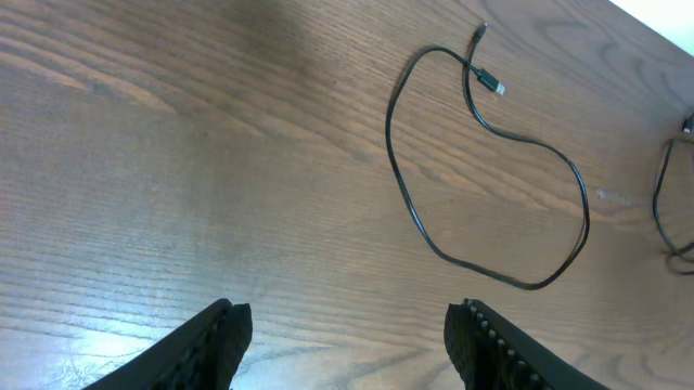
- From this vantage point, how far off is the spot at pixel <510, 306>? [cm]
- Somewhere near 42.6 cm.
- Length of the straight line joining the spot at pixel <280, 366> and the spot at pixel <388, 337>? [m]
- Best guess: 0.111 m.
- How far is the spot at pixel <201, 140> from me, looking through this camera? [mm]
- The camera is 294 mm from the spot at pixel <201, 140>.
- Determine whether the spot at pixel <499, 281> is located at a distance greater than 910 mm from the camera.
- nope
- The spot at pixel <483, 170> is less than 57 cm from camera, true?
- yep
